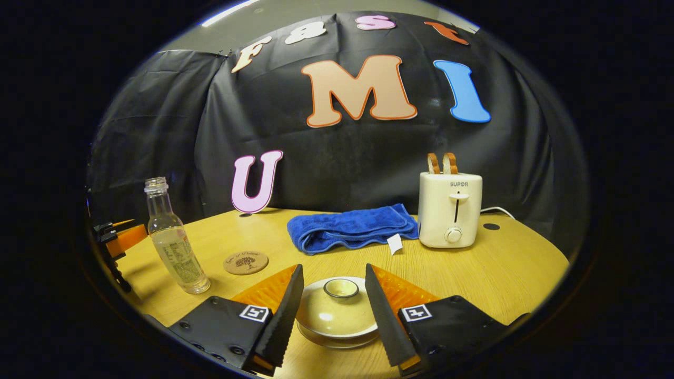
checking depth order, the point at (299, 259) or the folded blue towel at pixel (350, 228) nearer the camera?
Answer: the point at (299, 259)
checking depth order, the round cork coaster at pixel (246, 262) or the cream lidded teacup at pixel (329, 318) nearer the camera?
Answer: the cream lidded teacup
checking depth order, the point at (232, 170) or the point at (299, 258) nearer the camera?
Answer: the point at (299, 258)
